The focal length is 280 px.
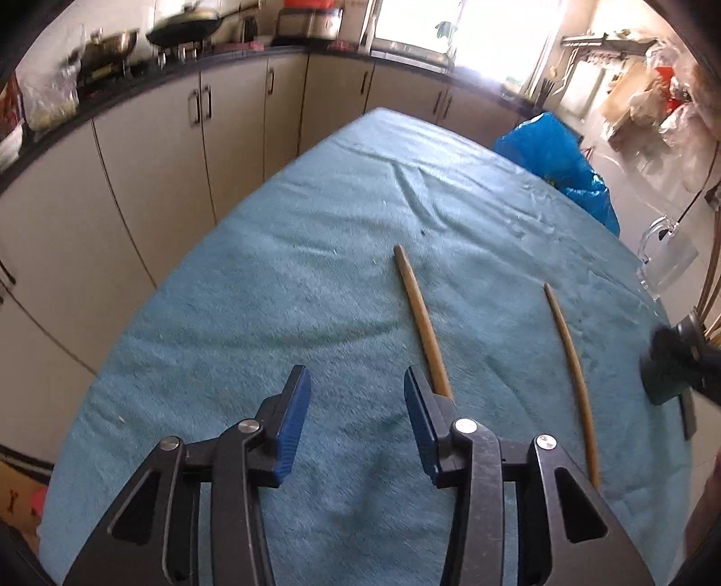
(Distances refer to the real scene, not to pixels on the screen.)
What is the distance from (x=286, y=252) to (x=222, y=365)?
8.2 cm

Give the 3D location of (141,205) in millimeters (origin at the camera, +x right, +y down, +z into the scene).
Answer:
(-649, -287, 606)

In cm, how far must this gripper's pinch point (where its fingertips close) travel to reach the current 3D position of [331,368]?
1.3

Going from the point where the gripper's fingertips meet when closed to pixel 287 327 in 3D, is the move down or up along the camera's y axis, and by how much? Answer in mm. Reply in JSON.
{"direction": "up", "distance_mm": 21}

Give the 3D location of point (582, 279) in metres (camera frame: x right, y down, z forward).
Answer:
(0.261, -0.025, 0.242)

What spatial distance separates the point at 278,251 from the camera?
0.17 metres

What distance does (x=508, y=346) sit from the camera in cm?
16.4

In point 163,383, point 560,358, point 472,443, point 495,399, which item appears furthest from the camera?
point 560,358

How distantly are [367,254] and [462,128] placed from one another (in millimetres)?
1330

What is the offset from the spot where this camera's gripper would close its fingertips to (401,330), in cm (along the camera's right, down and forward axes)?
(2.5, -1.8, 2.5)

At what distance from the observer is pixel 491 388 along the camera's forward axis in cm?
14.4

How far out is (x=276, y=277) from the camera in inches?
6.19

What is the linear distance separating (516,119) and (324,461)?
58.74 inches

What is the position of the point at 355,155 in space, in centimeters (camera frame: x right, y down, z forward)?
(-0.3, -15.9, 27.3)

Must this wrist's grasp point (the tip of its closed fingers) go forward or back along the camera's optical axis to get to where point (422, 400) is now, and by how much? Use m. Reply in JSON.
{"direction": "back", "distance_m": 0.040}

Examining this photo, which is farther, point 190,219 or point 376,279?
point 190,219

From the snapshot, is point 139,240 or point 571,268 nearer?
point 571,268

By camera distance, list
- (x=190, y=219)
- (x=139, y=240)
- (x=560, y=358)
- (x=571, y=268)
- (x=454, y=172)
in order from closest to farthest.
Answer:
(x=560, y=358) → (x=571, y=268) → (x=454, y=172) → (x=139, y=240) → (x=190, y=219)

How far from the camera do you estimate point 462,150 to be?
14.44 inches

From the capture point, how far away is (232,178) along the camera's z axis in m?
1.02

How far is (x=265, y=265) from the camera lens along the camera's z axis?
161 millimetres

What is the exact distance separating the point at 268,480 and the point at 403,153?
34.4 cm

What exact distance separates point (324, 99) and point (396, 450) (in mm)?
1583

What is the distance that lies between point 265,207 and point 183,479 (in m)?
0.18

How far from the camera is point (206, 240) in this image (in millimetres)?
162

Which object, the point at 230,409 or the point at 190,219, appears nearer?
the point at 230,409

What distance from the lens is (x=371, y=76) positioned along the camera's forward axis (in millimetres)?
1025
